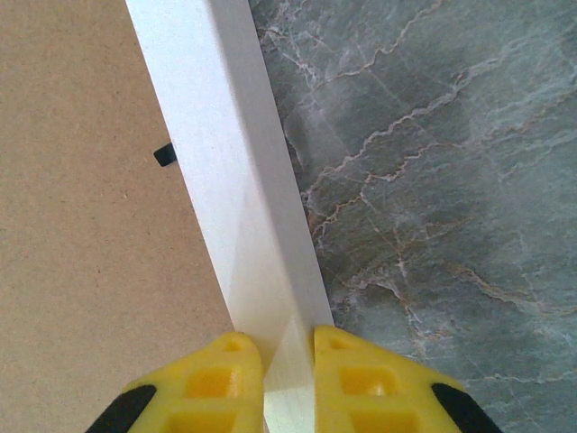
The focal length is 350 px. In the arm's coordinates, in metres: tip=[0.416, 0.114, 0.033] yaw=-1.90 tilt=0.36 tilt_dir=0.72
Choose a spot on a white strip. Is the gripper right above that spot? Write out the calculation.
White strip: pixel (199, 44)
Spot straight below the gripper: (293, 346)
Error right in the picture ≈ -0.018 m
Error up in the picture ≈ 0.073 m
Picture right, in the arm's axes = (cos(yaw), sin(yaw)) = (cos(-1.90), sin(-1.90)) = (-0.323, -0.946)
Picture up, in the arm's axes = (-sin(yaw), cos(yaw)) = (0.946, -0.323)
Move = error right × picture right + error up × picture up = -0.018 × (-0.323, -0.946) + 0.073 × (0.946, -0.323) = (0.075, -0.007) m
Target = tip + move = (0.416, 0.114) + (0.075, -0.007) = (0.491, 0.107) m
Length of the move = √(0.075² + (-0.007)²) = 0.075 m
Lined up (within 0.02 m)? 0.075 ≥ 0.02, so no
